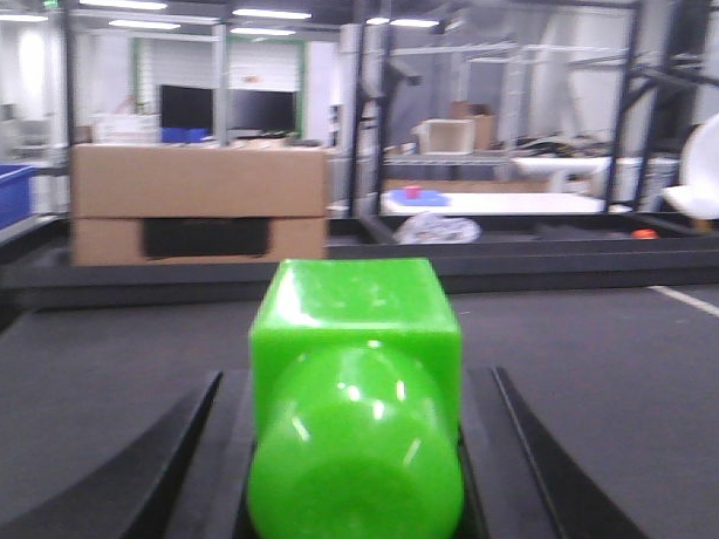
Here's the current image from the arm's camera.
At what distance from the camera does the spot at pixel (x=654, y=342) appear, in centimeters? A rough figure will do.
98

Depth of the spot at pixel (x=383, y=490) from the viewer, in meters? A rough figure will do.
0.08

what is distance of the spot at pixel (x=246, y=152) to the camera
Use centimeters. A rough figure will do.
101

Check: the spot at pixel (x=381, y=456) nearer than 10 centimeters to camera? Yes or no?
yes

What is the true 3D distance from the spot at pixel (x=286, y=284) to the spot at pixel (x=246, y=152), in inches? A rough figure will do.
37

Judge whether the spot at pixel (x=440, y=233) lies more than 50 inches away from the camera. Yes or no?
yes

